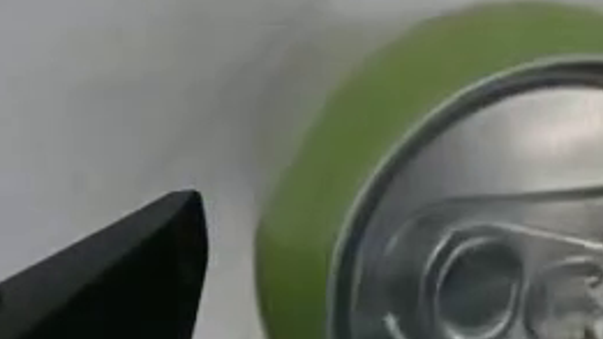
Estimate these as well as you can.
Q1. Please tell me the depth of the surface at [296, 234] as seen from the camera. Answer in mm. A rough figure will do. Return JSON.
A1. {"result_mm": 88}

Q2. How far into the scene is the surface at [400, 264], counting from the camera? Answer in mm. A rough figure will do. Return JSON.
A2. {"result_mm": 81}

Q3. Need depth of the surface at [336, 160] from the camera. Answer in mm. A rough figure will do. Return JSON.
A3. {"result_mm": 87}

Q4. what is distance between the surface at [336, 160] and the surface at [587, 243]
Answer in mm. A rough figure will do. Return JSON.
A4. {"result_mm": 30}

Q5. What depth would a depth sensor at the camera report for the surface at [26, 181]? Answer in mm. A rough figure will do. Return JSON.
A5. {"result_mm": 196}

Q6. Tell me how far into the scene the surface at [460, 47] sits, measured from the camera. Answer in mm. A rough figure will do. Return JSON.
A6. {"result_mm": 86}

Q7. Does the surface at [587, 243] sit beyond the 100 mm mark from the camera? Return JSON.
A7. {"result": false}

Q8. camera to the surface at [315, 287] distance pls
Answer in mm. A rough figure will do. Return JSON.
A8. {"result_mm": 83}

